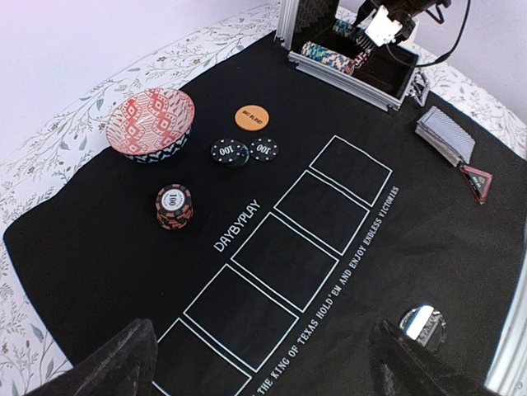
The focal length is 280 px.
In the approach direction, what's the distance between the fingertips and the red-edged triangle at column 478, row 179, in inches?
about 10.4 inches
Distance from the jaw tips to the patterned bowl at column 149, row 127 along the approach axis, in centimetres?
about 31.1 centimetres
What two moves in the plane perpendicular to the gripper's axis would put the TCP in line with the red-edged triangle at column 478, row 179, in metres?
right by 0.340 metres, then down by 0.042 metres
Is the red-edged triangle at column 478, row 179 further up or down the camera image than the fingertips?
up
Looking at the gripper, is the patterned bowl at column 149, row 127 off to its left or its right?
left
